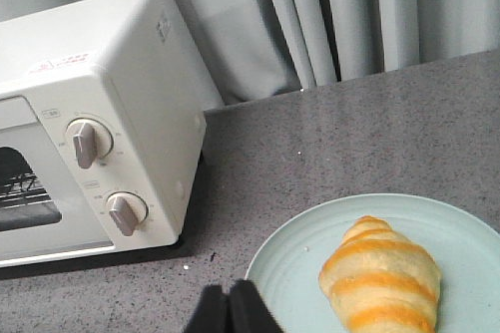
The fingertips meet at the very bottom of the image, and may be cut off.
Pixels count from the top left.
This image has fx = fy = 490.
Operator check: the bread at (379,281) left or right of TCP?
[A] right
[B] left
A
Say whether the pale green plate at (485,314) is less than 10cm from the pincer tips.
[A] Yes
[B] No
B
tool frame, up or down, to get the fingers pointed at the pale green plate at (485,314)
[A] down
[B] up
A
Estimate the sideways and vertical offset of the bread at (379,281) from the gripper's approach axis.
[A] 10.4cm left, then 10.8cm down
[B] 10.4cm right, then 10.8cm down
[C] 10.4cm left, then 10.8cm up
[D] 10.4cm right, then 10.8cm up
B
